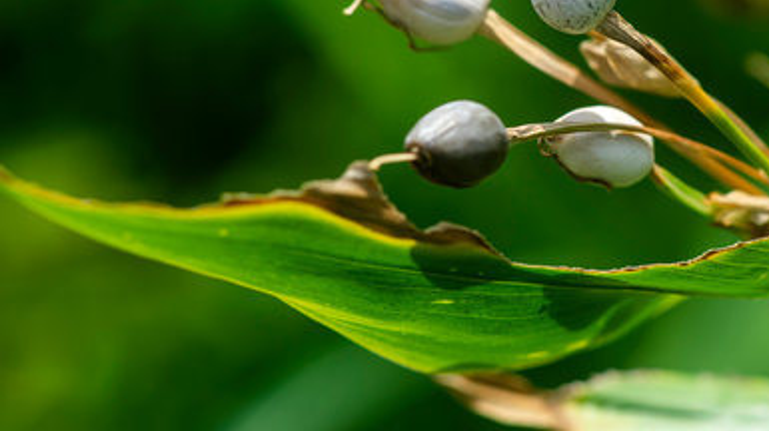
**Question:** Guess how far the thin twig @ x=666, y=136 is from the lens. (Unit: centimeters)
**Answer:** 13.8 cm

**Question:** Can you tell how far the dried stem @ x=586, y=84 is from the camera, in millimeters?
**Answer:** 145 mm

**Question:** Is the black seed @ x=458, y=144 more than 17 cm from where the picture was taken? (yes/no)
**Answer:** no

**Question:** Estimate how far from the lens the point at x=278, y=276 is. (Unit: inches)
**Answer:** 5.5 in

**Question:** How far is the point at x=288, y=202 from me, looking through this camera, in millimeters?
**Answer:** 138 mm

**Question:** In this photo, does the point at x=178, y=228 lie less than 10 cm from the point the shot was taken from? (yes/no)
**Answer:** no

